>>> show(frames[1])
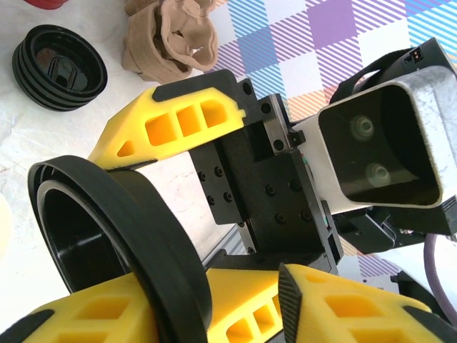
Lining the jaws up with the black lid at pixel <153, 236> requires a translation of 0.018 metres left and 0.028 metres up.
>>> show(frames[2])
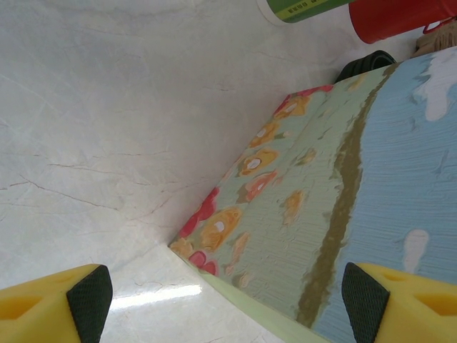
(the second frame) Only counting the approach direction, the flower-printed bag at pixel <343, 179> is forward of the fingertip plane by 0.074 metres.
